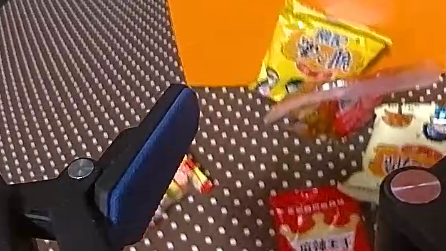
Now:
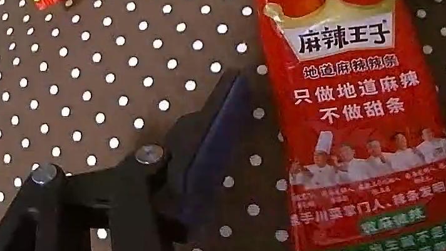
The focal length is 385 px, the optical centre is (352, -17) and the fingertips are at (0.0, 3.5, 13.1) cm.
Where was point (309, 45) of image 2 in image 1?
[305, 250]
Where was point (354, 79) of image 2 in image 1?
out of view
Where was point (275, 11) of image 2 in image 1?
[287, 230]
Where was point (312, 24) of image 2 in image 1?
[307, 238]
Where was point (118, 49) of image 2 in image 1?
out of view
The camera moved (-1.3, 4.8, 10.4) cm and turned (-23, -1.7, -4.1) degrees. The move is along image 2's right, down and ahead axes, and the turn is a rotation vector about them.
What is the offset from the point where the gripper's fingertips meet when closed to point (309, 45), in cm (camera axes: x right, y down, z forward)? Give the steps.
Same point in image 1: (305, 250)
Lens distortion: too large to triangulate
Depth by eye ≈ 11.4 cm
Right of the camera = (x - centre x) · depth / focal length = (309 - 352) · 11.4 / 385 = -1.3 cm
Down from the camera = (y - centre y) · depth / focal length = (45 - (-17)) · 11.4 / 385 = 1.8 cm
From the fingertips = (right, down, depth) - fingertips = (-1.3, 1.8, 11.4) - (0.0, 3.5, 13.1) = (-1.3, -1.7, -1.7) cm
Between the fingers? no
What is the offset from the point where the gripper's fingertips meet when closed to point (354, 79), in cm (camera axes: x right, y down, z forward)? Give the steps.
Same point in image 1: out of view, so can't triangulate
Depth by eye ≈ 10.8 cm
Right of the camera = (x - centre x) · depth / focal length = (354 - 352) · 10.8 / 385 = 0.1 cm
Down from the camera = (y - centre y) · depth / focal length = (79 - (-17)) · 10.8 / 385 = 2.7 cm
From the fingertips = (right, down, depth) - fingertips = (0.1, 2.7, 10.8) - (0.0, 3.5, 13.1) = (0.1, -0.8, -2.3) cm
Between the fingers? maybe
